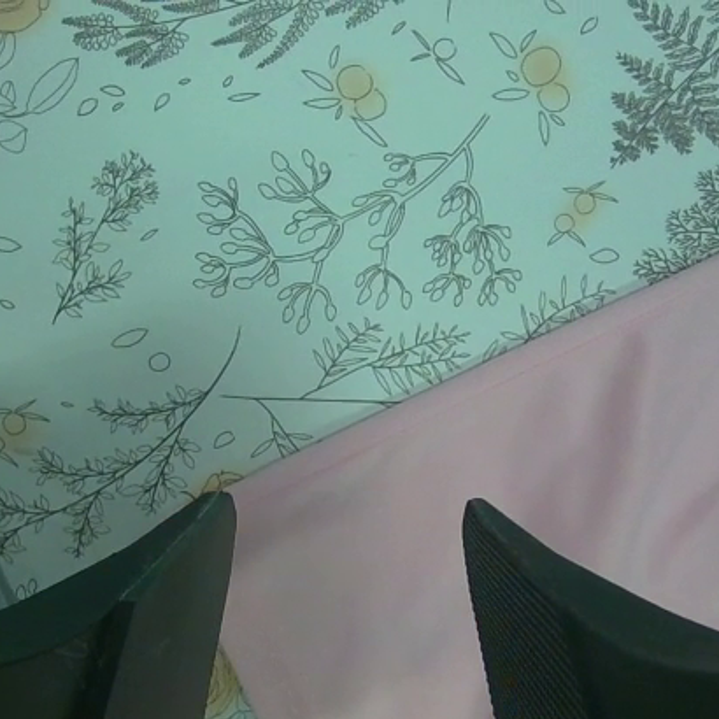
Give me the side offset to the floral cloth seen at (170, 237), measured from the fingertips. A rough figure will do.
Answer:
0.05 metres to the left
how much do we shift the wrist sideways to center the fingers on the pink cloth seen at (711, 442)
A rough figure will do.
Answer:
0.12 metres to the right
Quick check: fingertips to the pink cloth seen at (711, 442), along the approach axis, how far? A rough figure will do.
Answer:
Approximately 0.06 metres
